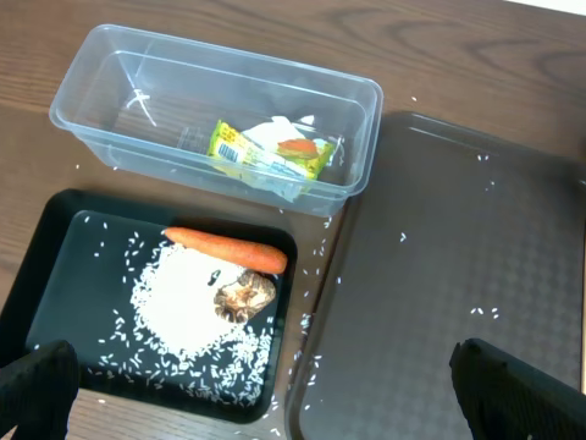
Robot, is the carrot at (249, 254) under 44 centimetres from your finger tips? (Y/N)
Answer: Y
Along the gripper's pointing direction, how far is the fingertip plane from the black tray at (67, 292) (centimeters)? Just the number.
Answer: 27.2
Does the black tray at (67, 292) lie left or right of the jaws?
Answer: left
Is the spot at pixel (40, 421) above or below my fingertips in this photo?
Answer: below
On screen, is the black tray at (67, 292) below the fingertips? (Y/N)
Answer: N
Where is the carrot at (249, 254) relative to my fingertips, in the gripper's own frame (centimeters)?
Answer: left by 1.9, down by 14.1, forward by 28.3
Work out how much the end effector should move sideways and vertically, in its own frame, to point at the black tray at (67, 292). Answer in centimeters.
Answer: left by 21.3, down by 18.2
